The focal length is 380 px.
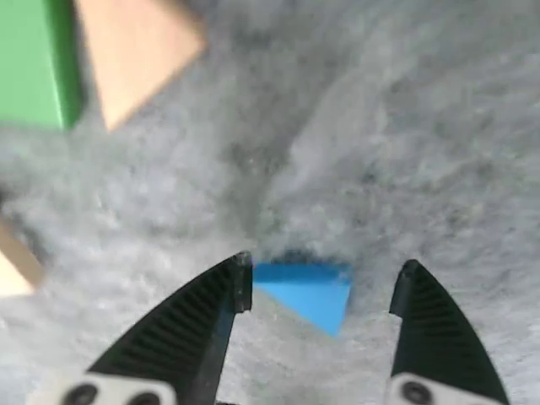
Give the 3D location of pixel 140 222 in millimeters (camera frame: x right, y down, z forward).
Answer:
(-40, 8, 121)

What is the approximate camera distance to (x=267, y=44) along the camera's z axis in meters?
0.082

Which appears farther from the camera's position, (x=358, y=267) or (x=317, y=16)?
(x=358, y=267)

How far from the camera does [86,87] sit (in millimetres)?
92

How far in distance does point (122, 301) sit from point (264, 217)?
7.4 centimetres

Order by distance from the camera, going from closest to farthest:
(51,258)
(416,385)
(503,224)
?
(416,385) < (503,224) < (51,258)

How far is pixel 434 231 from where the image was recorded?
11.7 centimetres

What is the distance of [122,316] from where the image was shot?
15.8cm

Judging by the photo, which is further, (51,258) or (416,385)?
(51,258)

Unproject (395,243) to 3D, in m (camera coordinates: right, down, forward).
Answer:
(0.041, 0.014, 0.121)

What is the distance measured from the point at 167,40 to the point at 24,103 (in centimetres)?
3.7

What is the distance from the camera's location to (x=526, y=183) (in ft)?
0.339

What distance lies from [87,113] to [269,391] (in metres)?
0.163

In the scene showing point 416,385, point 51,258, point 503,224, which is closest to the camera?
point 416,385

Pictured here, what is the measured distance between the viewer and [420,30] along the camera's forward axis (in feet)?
0.259

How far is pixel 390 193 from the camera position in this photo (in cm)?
10.8

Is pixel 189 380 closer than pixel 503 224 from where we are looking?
Yes

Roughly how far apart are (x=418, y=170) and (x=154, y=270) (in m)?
0.093

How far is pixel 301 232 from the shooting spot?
0.120 m

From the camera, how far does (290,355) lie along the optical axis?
0.561ft

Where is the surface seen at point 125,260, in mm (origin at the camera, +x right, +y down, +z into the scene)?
(-49, 22, 134)

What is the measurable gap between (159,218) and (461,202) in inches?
3.53
